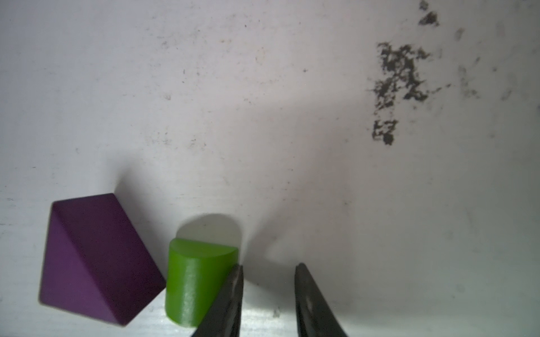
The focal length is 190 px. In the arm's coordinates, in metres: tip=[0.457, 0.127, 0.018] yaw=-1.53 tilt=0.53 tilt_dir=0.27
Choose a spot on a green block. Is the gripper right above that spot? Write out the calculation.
Green block: at (195, 280)
Where the gripper would land: (270, 270)
Offset right in the image ≈ -0.033 m
Offset up in the image ≈ 0.000 m
Image right, in the arm's axes = (cos(yaw), sin(yaw)) = (cos(-1.53), sin(-1.53)) = (0.041, -0.999)
Image up, in the arm's axes = (-sin(yaw), cos(yaw)) = (0.999, 0.041)
Move = offset right × image right + offset up × image up = -0.033 × (0.041, -0.999) + 0.000 × (0.999, 0.041) = (-0.001, 0.033) m
New position = tip + move = (0.457, 0.127) + (-0.001, 0.033) = (0.456, 0.160) m
Distance to move = √((-0.001)² + 0.033²) = 0.033 m
Lined up (within 0.02 m)? 0.033 ≥ 0.02, so no
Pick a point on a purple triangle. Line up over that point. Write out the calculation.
Purple triangle: at (96, 256)
Where the gripper would land: (270, 270)
Offset right in the image ≈ -0.075 m
Offset up in the image ≈ 0.012 m
Image right, in the arm's axes = (cos(yaw), sin(yaw)) = (cos(-1.53), sin(-1.53)) = (0.041, -0.999)
Image up, in the arm's axes = (-sin(yaw), cos(yaw)) = (0.999, 0.041)
Move = offset right × image right + offset up × image up = -0.075 × (0.041, -0.999) + 0.012 × (0.999, 0.041) = (0.009, 0.075) m
New position = tip + move = (0.457, 0.127) + (0.009, 0.075) = (0.466, 0.202) m
Distance to move = √(0.009² + 0.075²) = 0.076 m
Lined up already (within 0.02 m)? 0.076 ≥ 0.02, so no
